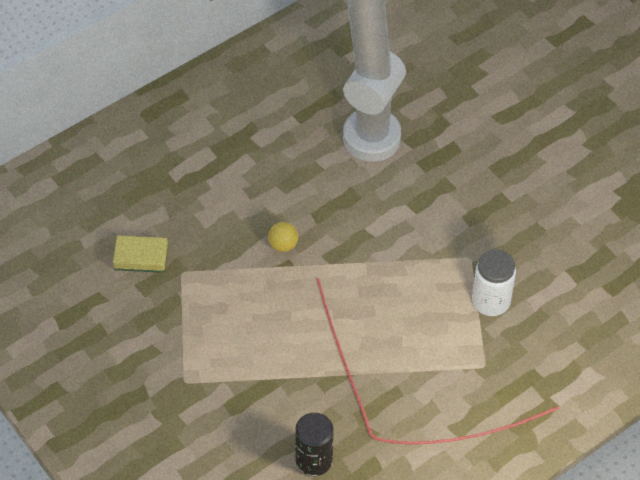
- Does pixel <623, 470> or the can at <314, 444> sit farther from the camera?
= pixel <623, 470>
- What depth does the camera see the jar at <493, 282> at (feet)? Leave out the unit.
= 10.8
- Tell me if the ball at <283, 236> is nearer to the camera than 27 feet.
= yes
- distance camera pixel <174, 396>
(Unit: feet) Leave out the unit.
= 10.8
